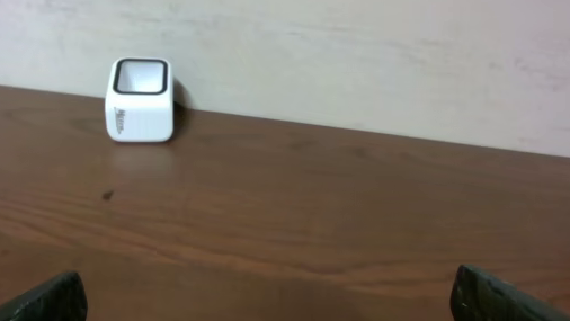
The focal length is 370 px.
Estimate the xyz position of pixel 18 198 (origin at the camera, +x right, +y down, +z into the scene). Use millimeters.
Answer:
(-279, 40, 361)

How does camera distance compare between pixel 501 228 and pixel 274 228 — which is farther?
pixel 501 228

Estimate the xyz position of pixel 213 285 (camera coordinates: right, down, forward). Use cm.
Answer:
(-6.0, 10.5, 30.2)

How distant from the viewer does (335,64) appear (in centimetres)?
55.1

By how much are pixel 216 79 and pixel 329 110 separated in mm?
186

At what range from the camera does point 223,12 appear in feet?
1.727

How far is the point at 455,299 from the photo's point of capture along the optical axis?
97 millimetres

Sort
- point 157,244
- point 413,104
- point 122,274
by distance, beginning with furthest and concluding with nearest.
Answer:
point 413,104 → point 157,244 → point 122,274

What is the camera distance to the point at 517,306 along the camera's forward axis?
0.243 feet

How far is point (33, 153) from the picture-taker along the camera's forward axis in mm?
438

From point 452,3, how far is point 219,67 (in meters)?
0.336

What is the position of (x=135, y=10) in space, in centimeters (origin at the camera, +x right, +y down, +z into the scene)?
(-22.3, -22.4, 53.4)

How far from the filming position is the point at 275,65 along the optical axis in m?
0.559

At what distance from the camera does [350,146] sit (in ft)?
1.831

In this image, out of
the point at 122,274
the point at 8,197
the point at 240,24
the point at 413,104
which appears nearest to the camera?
the point at 122,274

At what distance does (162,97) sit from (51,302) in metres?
0.425

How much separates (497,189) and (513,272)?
16.3cm

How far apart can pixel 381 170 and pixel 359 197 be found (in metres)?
0.082

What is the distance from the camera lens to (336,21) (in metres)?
0.521

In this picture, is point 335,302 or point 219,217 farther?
point 219,217

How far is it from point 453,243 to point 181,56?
453 millimetres

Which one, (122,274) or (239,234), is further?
(239,234)

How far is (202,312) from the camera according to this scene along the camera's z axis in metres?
0.277
